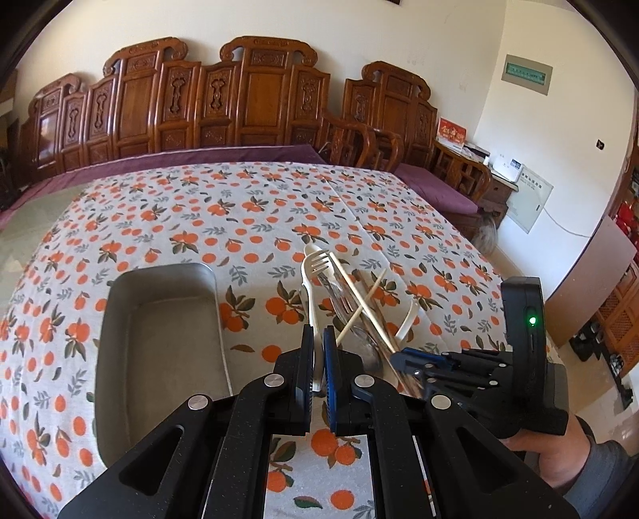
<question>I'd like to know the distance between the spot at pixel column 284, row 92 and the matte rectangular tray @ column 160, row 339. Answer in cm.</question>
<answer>130.6 centimetres</answer>
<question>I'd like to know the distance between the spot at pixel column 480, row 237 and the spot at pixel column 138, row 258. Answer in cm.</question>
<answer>192.3 centimetres</answer>
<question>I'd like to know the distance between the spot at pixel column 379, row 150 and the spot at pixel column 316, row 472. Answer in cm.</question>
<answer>107.7 centimetres</answer>
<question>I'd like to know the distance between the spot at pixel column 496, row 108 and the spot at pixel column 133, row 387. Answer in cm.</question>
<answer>243.7 centimetres</answer>
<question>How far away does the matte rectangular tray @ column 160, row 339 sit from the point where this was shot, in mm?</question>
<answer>217 millimetres</answer>
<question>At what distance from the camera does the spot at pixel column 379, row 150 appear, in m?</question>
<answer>0.943 metres</answer>
